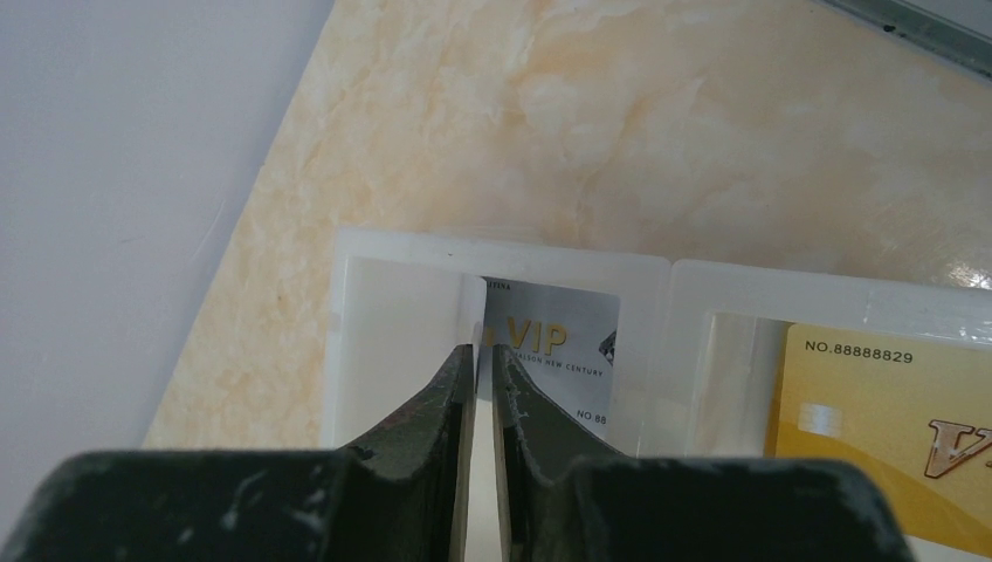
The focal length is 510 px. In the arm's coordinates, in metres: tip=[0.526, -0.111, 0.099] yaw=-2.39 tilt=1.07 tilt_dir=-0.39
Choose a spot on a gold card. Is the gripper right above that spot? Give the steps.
Gold card: pixel (883, 404)
Where the gripper would land: (563, 345)
Error right in the image ≈ 0.095 m
Error up in the image ≈ -0.013 m
Image right, in the arm's axes = (cos(yaw), sin(yaw)) = (cos(-2.39), sin(-2.39)) = (-0.731, -0.683)
Image up, in the arm's axes = (-sin(yaw), cos(yaw)) = (0.683, -0.731)
Move = error right · image right + error up · image up = 0.095 · (-0.731, -0.683) + (-0.013) · (0.683, -0.731) = (-0.078, -0.055) m
Goal = tip + move = (0.526, -0.111) + (-0.078, -0.055) = (0.448, -0.166) m
Length of the move = √((-0.078)² + (-0.055)²) = 0.095 m
Lined up (within 0.02 m)? 0.095 ≥ 0.02, so no
